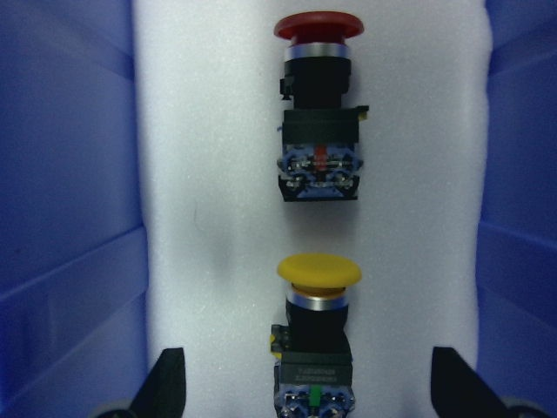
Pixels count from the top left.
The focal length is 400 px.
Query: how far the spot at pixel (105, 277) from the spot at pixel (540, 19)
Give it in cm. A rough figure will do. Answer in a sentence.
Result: The spot at pixel (540, 19) lies at a distance from the spot at pixel (105, 277) of about 20 cm.
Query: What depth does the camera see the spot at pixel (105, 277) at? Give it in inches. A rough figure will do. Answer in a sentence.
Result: In camera coordinates, the spot at pixel (105, 277) has a depth of 7 in.
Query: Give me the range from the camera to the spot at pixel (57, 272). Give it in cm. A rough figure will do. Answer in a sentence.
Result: The spot at pixel (57, 272) appears at a camera distance of 13 cm.
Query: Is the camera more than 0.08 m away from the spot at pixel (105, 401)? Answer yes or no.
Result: Yes.
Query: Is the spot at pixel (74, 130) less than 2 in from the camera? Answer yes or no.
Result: No.
